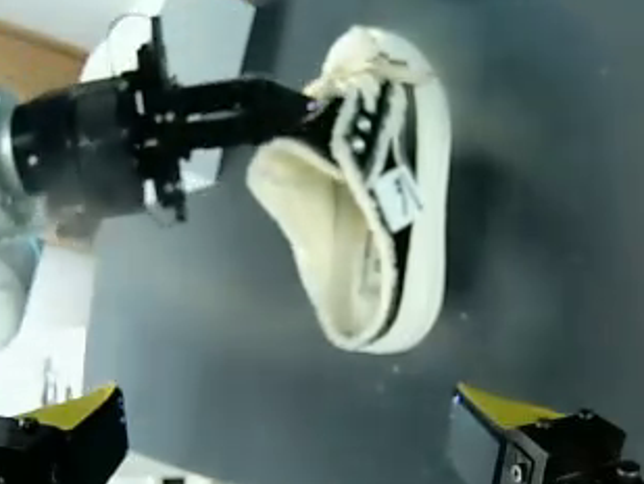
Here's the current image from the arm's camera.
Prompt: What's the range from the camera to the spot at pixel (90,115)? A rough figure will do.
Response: About 183mm

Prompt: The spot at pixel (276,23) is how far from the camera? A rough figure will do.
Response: About 538mm

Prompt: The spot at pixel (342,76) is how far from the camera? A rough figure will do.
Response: About 287mm

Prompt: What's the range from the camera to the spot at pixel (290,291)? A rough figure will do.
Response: About 392mm

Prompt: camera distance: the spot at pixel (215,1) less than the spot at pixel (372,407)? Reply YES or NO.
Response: NO

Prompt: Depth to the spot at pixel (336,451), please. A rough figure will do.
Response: About 312mm

